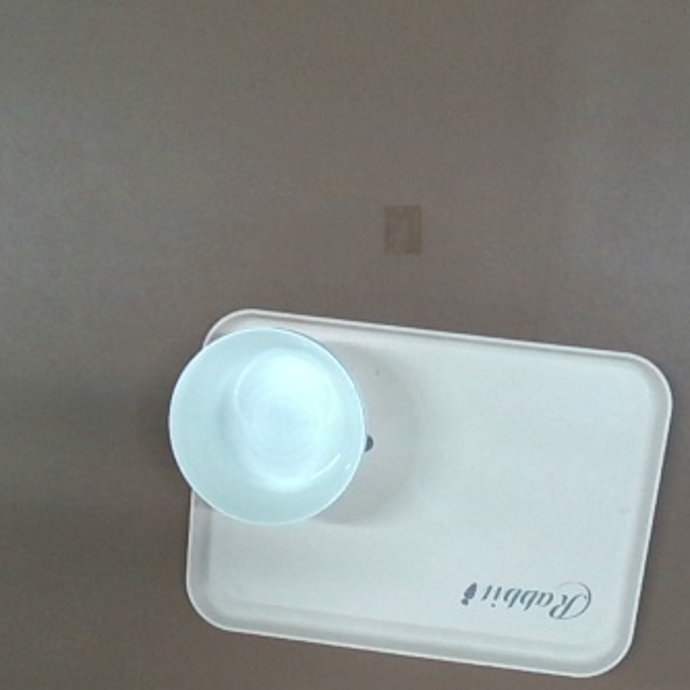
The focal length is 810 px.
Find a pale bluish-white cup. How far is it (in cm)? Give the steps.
Location: (268, 434)
Edges: (170, 425), (365, 425)
Size in pixels = 365 − 170 = 195 px
True size ≈ 11.8 cm
Depth = focal length × true size / size in pixels = 810 × 11.8 / 195 = 49.0 cm
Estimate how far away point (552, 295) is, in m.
0.515
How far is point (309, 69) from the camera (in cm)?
50.2
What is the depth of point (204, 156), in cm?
51.4
